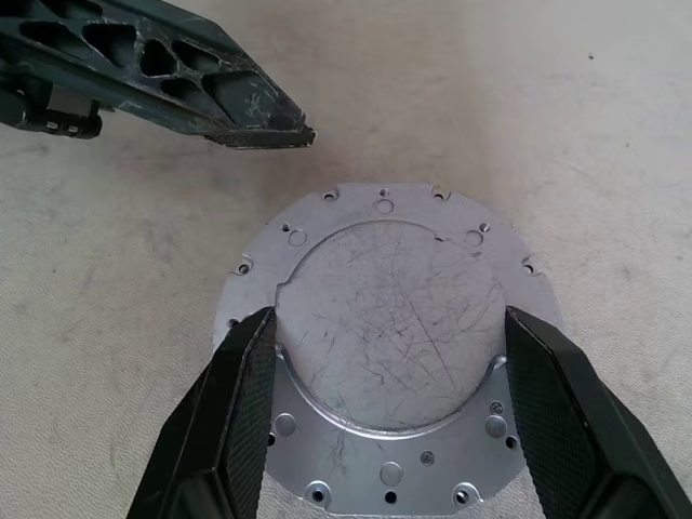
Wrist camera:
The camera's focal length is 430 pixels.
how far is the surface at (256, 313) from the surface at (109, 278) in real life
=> 8.4 centimeters
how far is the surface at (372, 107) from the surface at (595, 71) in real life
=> 10.0 centimeters
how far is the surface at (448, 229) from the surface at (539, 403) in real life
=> 4.8 centimeters
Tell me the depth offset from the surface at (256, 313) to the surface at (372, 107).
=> 8.6 centimeters
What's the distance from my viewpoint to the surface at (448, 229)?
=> 11.1 centimeters
